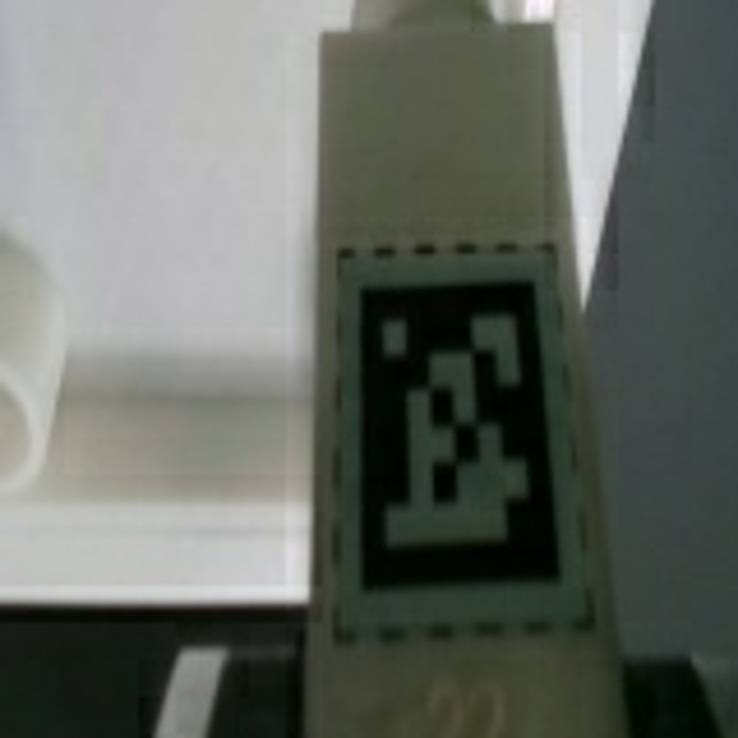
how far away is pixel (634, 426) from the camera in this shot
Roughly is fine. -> approx. 10 inches
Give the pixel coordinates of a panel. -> (113, 43)
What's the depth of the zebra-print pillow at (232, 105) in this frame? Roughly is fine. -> not in the image
